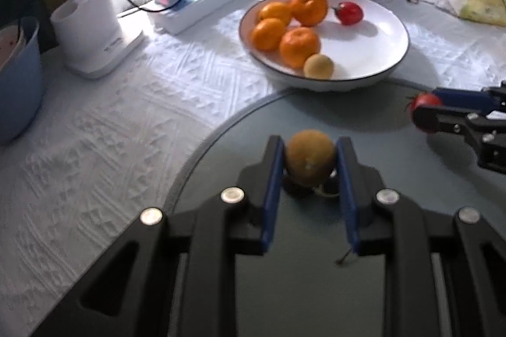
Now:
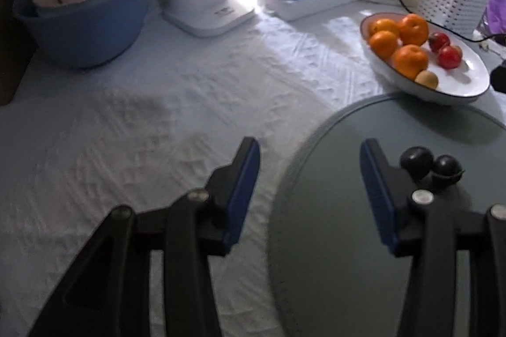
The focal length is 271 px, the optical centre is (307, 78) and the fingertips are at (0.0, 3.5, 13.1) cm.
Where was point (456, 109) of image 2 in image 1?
[371, 86]
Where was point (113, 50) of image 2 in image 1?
[26, 117]
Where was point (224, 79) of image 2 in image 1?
[111, 120]
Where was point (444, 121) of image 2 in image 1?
[351, 108]
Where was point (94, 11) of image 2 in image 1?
out of view
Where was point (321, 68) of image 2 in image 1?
[204, 80]
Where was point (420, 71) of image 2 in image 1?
[308, 57]
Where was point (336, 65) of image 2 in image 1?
[220, 72]
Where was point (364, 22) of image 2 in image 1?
[247, 14]
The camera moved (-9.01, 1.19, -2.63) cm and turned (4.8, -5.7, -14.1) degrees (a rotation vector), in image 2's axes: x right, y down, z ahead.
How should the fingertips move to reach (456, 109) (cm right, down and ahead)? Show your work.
Match in image 1: (371, 86)
Lens distortion: too large to triangulate
Estimated depth ≈ 27.0 cm
Right of the camera ≈ 16.7 cm
Down from the camera ≈ 3.5 cm
From the fingertips = (right, down, depth) − fingertips = (16.7, 3.5, 27.0) − (0.0, 3.5, 13.1) = (16.7, 0.0, 13.9) cm
If I closed now, would that point be between the fingertips? no
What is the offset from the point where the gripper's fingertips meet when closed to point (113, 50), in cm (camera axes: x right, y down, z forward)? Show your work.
Match in image 1: (26, 117)
Lens distortion: too large to triangulate
Estimated depth ≈ 20.9 cm
Right of the camera ≈ -18.5 cm
Down from the camera ≈ -2.7 cm
From the fingertips = (right, down, depth) − fingertips = (-18.5, -2.7, 20.9) − (0.0, 3.5, 13.1) = (-18.5, -6.2, 7.8) cm
If I closed now, would that point be between the fingertips? no
